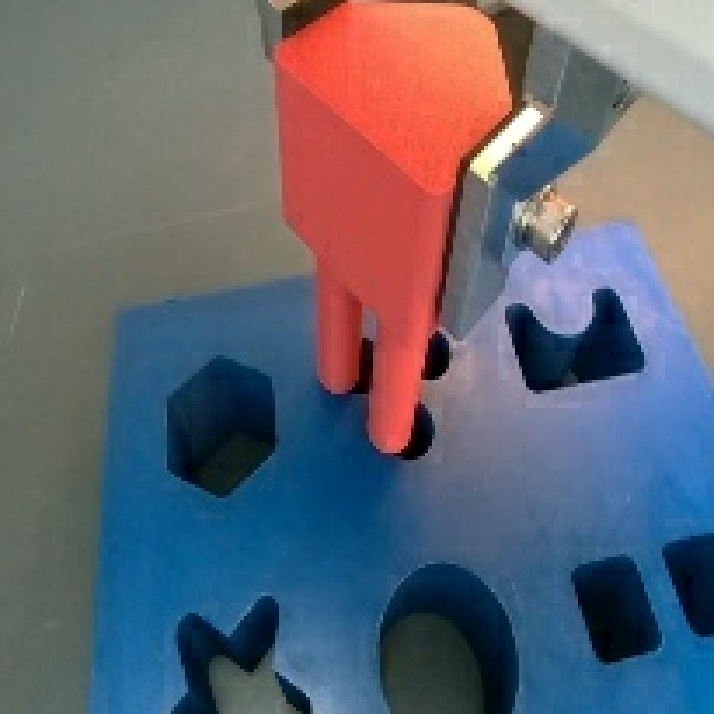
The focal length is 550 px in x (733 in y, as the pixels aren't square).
distance from camera to the point at 402,161 = 112 mm.
the point at 611,151 depth value = 340 mm.
the point at 287,527 distance from lens = 185 mm.
estimated depth of the point at 36,496 = 239 mm.
